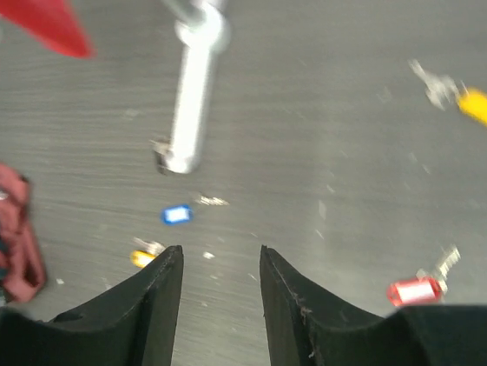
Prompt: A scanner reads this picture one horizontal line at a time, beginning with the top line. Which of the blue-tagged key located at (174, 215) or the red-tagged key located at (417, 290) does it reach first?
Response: the blue-tagged key

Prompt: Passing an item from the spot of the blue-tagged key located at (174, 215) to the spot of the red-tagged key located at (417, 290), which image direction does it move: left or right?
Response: right

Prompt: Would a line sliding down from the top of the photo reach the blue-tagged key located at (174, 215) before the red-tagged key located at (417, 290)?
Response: yes

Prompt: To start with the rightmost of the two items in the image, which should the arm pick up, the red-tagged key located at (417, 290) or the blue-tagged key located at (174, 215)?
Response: the red-tagged key

